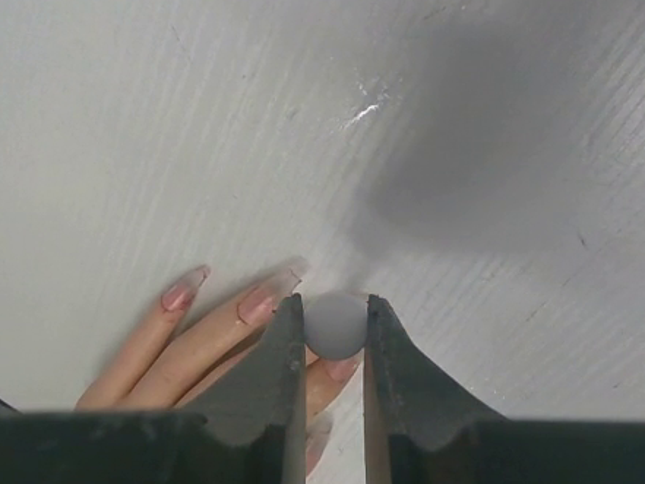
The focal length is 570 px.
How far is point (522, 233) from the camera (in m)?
0.153
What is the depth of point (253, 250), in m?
0.183
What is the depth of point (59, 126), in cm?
18.5
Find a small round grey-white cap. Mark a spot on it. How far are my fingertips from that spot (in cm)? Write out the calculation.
Where the fingertips would meet: at (338, 310), depth ≈ 14.9 cm
Small round grey-white cap: at (337, 315), depth ≈ 13.1 cm
Ahead = object depth − fingertip depth = 13.1 − 14.9 = -1.8 cm
Right of the fingertips ≈ 0.0 cm
Down from the fingertips ≈ -0.1 cm
Distance = √(ahead² + right² + down²) = √((-1.8)² + 0.0² + (-0.1)²) = 1.8 cm
